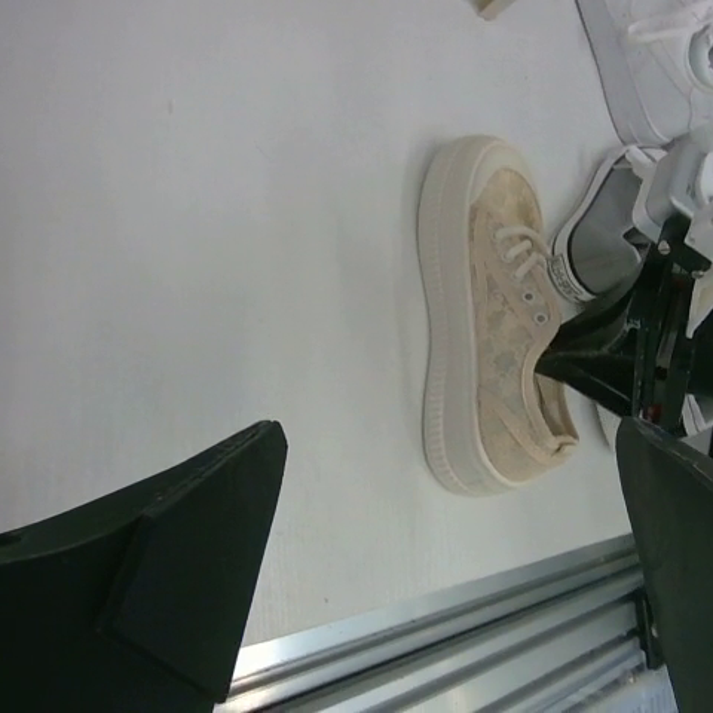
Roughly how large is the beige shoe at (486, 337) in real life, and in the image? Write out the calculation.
True size ≈ 23.9 cm
Opposite edges: (459, 140), (507, 488)
Size in the image = √((507 - 459)² + (488 - 140)²) = 351 px
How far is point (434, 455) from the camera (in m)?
0.369
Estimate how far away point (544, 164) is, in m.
0.527
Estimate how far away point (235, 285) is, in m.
0.306
